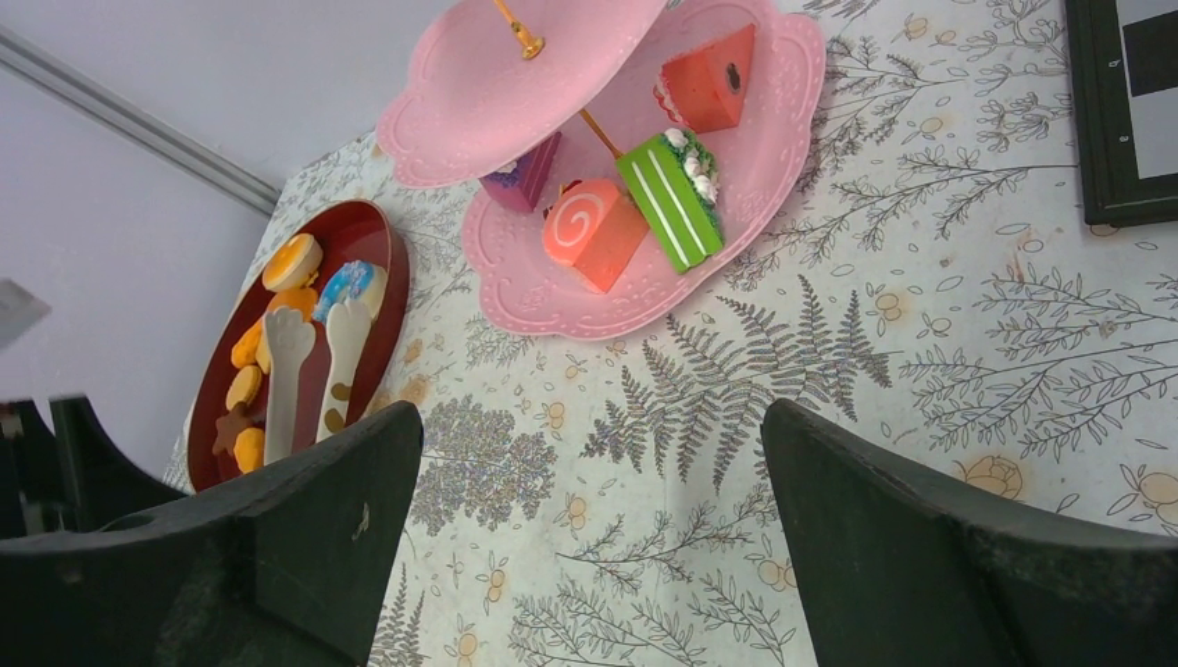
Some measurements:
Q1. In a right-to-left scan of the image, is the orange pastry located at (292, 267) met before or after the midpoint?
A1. after

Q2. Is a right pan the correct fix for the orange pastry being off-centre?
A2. no

